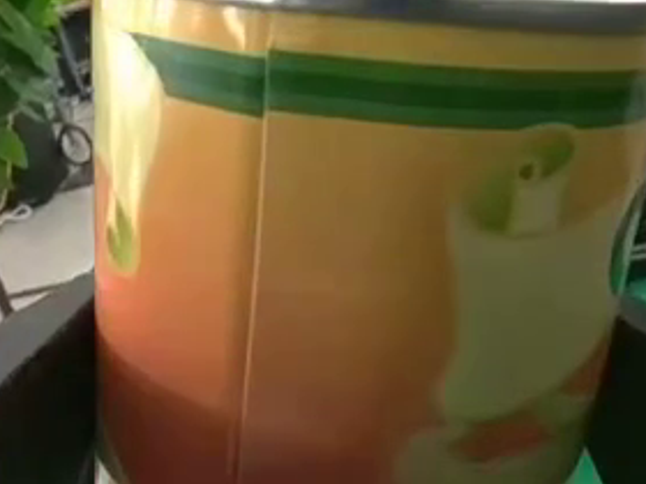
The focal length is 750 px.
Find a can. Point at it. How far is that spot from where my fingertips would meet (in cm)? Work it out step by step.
Where the fingertips would meet: at (336, 308), depth ≈ 11.0 cm
Can: at (381, 116), depth ≈ 6.5 cm
Forward = object depth − fingertip depth = 6.5 − 11.0 = -4.5 cm
Right of the fingertips ≈ 0.0 cm
Down from the fingertips ≈ -2.4 cm
Distance = √(forward² + right² + down²) = √((-4.5)² + 0.0² + (-2.4)²) = 5.1 cm
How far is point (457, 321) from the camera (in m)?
0.071
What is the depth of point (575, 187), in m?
0.070
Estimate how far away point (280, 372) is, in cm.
7.3
